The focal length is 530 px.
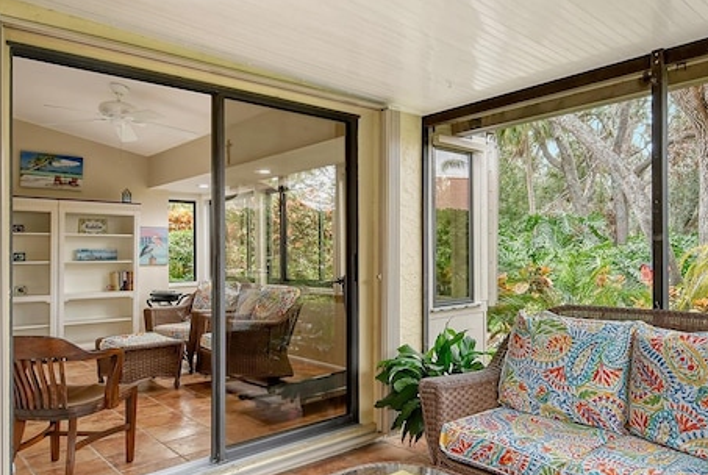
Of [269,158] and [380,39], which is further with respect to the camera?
[269,158]

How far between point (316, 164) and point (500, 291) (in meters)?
2.16

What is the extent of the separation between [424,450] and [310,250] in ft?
5.10

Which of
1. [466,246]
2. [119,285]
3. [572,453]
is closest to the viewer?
[572,453]

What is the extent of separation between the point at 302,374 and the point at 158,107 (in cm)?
307

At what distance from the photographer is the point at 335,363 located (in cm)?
373

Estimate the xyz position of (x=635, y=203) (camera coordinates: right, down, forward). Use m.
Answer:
(2.75, -0.33, 4.91)

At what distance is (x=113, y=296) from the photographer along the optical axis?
7.05m

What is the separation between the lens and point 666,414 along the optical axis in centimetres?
199

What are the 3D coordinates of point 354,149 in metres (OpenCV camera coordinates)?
(0.01, -0.62, 3.78)

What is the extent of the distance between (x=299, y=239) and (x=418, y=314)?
108cm

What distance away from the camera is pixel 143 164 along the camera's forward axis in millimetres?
7520

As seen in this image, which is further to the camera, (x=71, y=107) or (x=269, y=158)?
(x=71, y=107)

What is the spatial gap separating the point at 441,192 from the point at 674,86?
1845 millimetres

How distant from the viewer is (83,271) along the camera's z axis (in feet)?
23.0

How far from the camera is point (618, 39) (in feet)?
8.48

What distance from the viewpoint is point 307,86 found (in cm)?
342

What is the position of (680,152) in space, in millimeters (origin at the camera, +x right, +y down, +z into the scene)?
(2508, -657, 3852)

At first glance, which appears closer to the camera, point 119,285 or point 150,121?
point 150,121

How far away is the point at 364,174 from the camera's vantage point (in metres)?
3.81

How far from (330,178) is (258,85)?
797mm

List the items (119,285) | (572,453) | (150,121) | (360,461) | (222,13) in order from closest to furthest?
(572,453) → (222,13) → (360,461) → (150,121) → (119,285)

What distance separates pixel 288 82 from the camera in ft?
11.0
